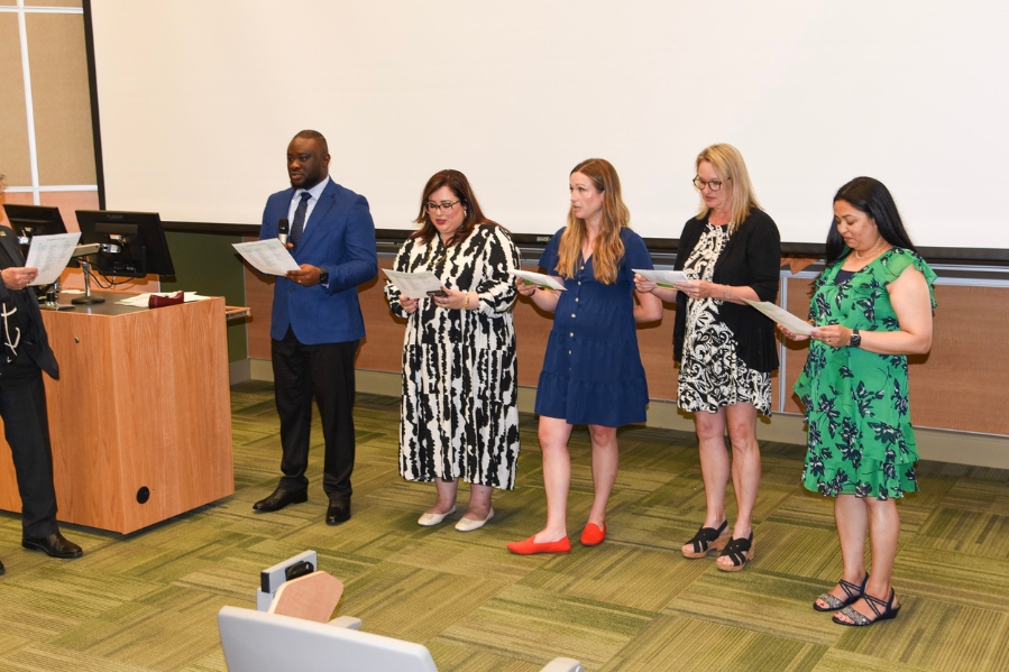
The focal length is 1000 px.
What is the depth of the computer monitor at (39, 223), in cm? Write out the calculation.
Endpoints: (8, 220), (64, 224)
True span ≈ 25.7 cm
Span in the image = √((64 - 8)² + (224 - 220)²) = 56 px
Depth = focal length × true span / span in the image = 1000 × 25.7 / 56 = 458.9 cm
